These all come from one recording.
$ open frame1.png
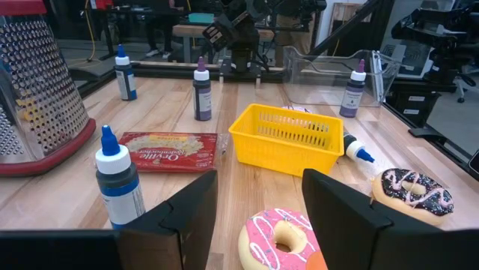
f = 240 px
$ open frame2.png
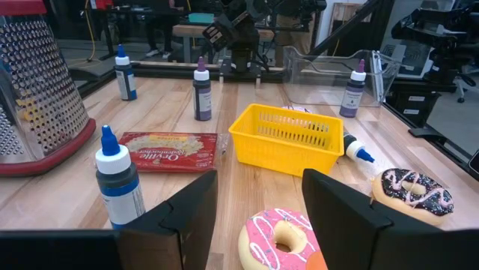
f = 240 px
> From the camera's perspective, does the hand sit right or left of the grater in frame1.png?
right
